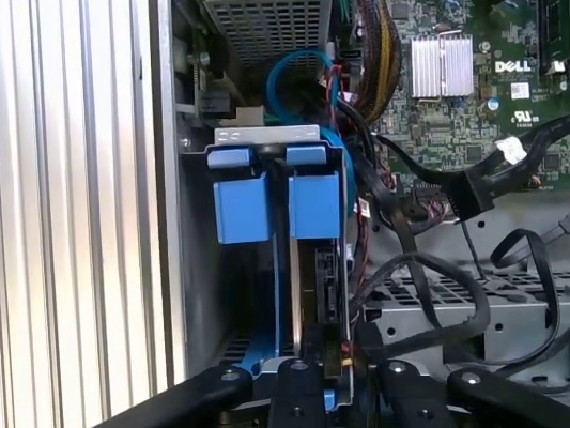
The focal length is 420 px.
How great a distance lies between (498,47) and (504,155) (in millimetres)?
142

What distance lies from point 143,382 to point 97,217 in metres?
0.140

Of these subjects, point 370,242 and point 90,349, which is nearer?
point 370,242

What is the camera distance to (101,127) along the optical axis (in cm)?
34.5

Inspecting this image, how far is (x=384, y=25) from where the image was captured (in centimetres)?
22.4

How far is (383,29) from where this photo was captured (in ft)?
0.736

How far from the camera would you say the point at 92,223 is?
0.348m

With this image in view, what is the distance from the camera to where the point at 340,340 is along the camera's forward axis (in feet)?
0.585

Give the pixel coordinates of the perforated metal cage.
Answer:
(465, 302)

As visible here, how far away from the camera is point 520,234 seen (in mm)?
260

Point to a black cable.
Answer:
(486,186)

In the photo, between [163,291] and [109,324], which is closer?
[163,291]

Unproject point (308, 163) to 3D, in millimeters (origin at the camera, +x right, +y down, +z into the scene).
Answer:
(10, -21, 173)

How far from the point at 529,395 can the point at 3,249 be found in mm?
385

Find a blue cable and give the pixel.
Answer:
(272,93)

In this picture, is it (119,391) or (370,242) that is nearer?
(370,242)

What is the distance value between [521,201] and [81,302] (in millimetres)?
358

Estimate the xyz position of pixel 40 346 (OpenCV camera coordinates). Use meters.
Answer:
(-0.200, 0.108, 0.354)

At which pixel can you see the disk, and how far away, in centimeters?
(323, 288), 18.4 centimeters

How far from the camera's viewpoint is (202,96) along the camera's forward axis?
0.634 feet

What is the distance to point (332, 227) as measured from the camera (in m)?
0.177
